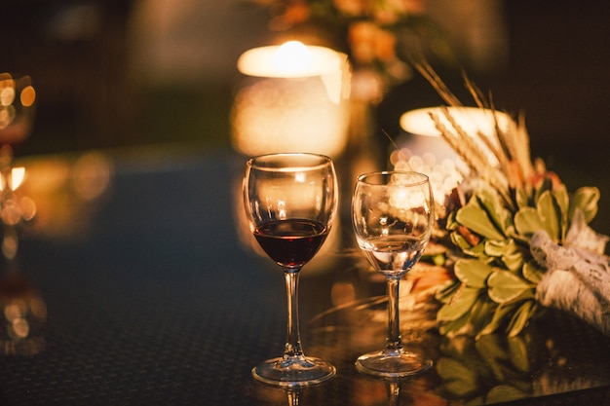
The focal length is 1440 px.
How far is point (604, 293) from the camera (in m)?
1.141
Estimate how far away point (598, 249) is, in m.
1.209
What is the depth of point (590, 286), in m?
1.150
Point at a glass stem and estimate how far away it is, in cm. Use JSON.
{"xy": [292, 315], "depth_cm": 114.3}
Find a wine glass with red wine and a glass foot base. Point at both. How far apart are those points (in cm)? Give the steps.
Wine glass with red wine: pixel (290, 243), depth ≈ 113.1 cm
Glass foot base: pixel (293, 372), depth ≈ 113.9 cm
Difference across the image ≈ 10.2 cm
Depth difference = 113.9 − 113.1 = 0.8 cm
Total distance = √(difference across the image² + depth difference²) = √(10.2² + 0.8²) = 10.2 cm
